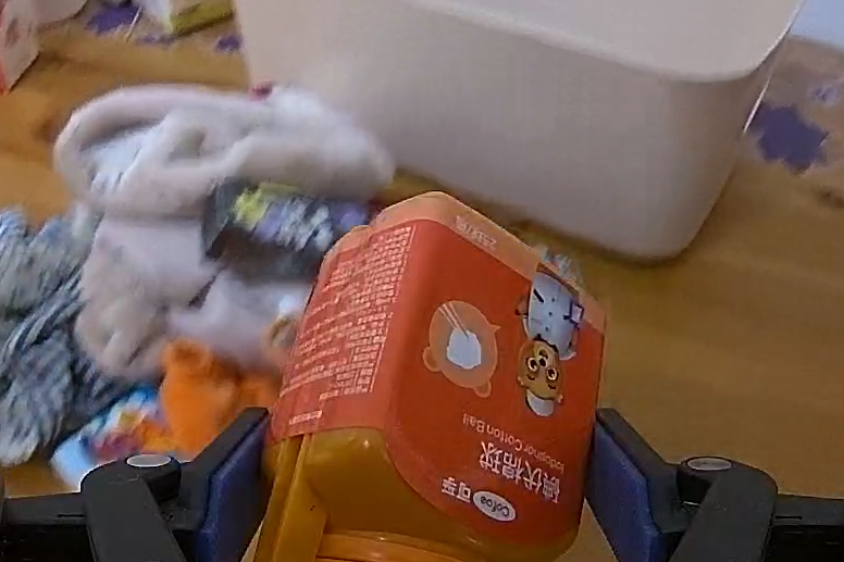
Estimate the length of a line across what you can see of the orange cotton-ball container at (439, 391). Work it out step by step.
True size ≈ 4.9 cm
Edges: (274, 406), (589, 455)
Size in the image = sqrt((589 - 274)^2 + (455 - 406)^2) = 319 px
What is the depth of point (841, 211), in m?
0.44
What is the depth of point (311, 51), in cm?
40.7
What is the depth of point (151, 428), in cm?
29.6
